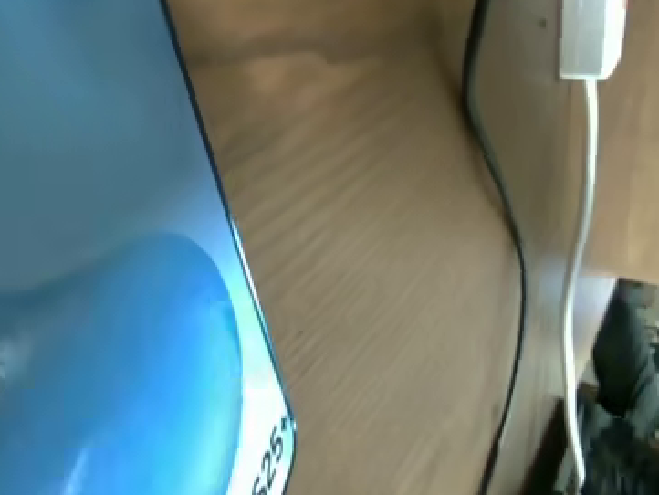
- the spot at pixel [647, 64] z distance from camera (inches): 28.7
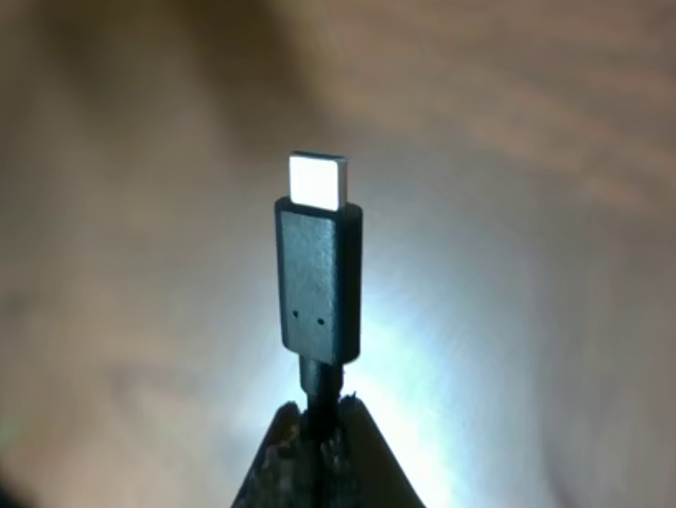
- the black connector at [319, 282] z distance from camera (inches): 3.2
